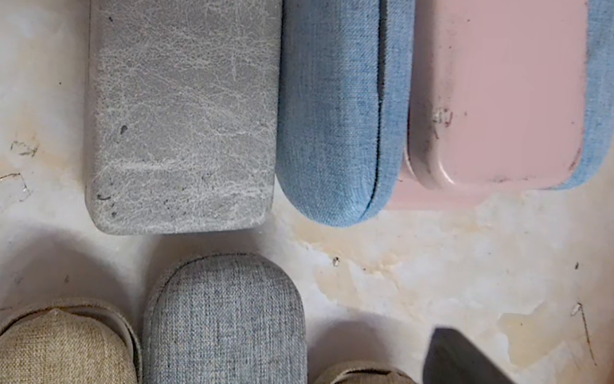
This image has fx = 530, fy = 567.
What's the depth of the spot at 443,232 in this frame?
Around 0.276 m.
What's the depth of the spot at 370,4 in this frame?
Around 0.168 m.
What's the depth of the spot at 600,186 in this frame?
Around 0.316 m.
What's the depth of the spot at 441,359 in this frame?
Around 0.102 m.
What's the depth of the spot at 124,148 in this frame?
Around 0.165 m.
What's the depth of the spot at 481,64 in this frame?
Around 0.189 m.
